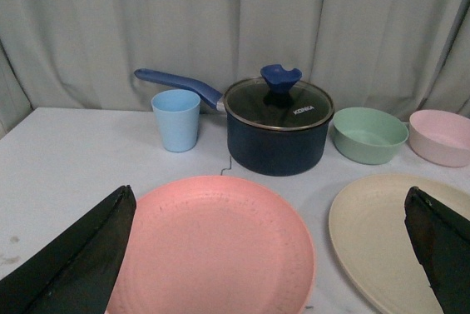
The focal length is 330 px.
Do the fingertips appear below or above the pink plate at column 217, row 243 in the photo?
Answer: above
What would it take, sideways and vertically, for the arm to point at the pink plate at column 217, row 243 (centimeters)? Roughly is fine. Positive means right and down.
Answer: (-3, 26)
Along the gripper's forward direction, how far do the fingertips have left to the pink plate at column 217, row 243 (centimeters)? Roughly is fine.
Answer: 19
